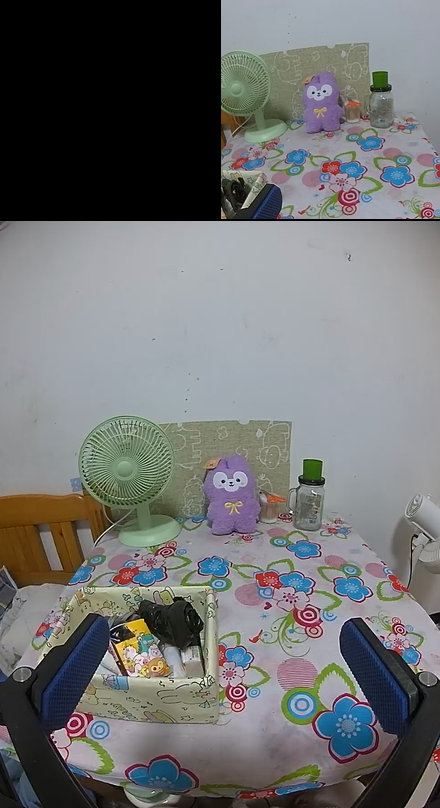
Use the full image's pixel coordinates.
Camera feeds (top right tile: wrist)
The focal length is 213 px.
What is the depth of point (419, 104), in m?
0.853
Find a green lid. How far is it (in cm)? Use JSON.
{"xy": [380, 79], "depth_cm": 66.7}
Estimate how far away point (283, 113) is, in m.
0.848
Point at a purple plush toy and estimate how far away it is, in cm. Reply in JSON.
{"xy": [321, 103], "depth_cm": 71.2}
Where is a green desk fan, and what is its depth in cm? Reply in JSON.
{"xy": [243, 92], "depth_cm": 56.9}
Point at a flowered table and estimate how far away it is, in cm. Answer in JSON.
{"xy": [349, 178], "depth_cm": 49.1}
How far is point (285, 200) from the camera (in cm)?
42.7
